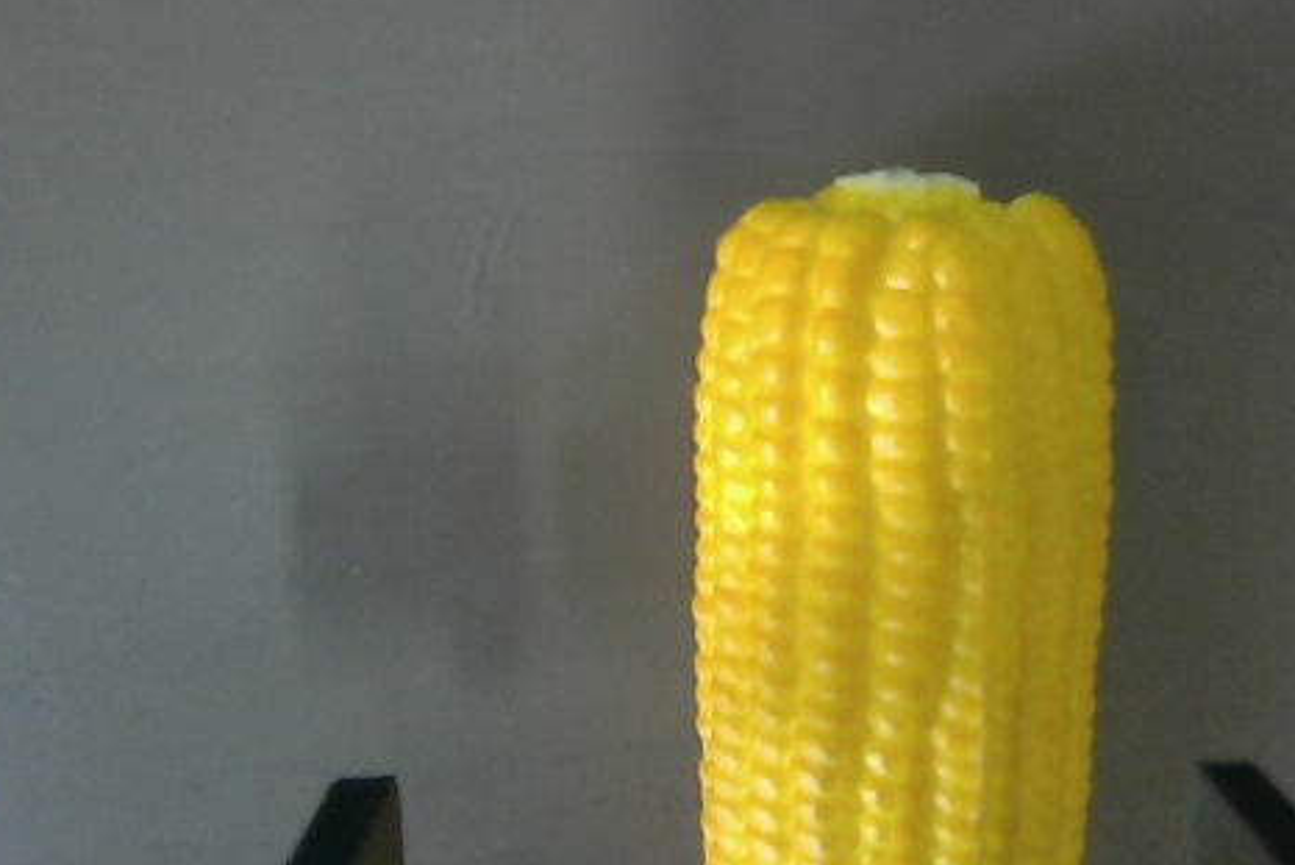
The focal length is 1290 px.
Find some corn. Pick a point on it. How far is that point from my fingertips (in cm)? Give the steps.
Where the fingertips would meet: pixel (782, 800), depth ≈ 16.0 cm
Corn: pixel (907, 401), depth ≈ 14.2 cm
Forward = object depth - fingertip depth = 14.2 - 16.0 = -1.8 cm
Right of the fingertips ≈ 1.2 cm
Down from the fingertips ≈ -5.1 cm
Distance = √(forward² + right² + down²) = √((-1.8)² + 1.2² + (-5.1)²) = 5.5 cm
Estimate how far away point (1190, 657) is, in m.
0.20
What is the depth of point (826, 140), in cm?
18.2
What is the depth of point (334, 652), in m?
0.18
